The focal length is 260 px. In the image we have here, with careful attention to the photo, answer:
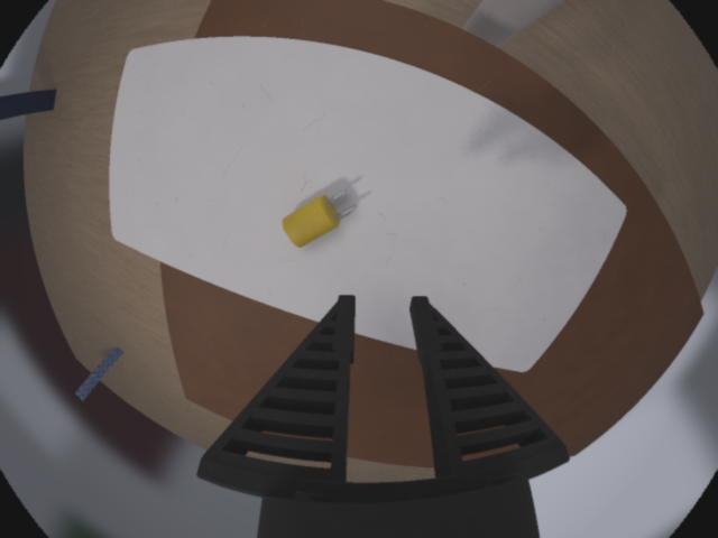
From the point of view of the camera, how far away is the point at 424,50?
13.1cm

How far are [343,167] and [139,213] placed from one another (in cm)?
22.8

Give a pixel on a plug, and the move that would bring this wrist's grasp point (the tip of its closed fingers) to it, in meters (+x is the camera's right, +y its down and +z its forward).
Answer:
(313, 220), offset (-0.040, -0.046, 0.068)

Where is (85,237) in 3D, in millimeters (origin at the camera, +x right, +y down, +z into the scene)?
(-2369, -277, 1285)

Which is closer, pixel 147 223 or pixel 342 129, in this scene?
pixel 342 129

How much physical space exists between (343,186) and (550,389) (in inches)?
15.50

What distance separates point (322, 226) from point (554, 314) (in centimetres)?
25.1

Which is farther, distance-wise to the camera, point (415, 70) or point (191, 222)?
point (191, 222)

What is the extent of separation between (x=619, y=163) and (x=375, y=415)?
1.369 feet

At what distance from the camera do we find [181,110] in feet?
0.506

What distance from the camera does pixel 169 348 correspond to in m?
1.690

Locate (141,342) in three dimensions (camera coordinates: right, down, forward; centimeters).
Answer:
(-206.5, 69.9, 174.1)

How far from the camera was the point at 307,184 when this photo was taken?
181mm

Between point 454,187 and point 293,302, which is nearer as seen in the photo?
point 454,187

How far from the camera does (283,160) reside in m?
0.174

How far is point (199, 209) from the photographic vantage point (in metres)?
0.195

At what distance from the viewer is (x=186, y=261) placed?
0.724ft

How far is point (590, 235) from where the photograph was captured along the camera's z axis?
0.174m
